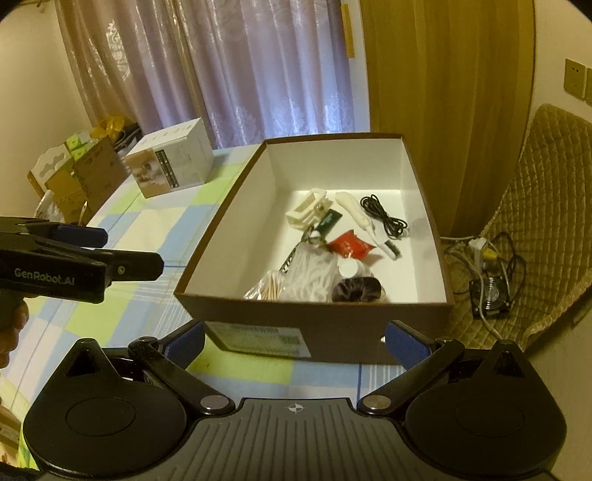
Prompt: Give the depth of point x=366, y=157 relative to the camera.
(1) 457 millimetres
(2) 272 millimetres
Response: (1)

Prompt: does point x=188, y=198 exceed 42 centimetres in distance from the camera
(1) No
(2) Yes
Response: (2)

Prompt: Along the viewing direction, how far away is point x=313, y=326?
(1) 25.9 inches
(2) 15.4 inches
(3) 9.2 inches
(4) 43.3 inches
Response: (3)

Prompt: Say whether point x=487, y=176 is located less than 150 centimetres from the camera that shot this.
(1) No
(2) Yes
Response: (2)

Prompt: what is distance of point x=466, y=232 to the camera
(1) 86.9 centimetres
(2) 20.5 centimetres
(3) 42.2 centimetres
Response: (1)

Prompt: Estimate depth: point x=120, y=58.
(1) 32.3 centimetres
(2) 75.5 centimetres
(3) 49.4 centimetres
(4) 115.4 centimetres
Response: (4)

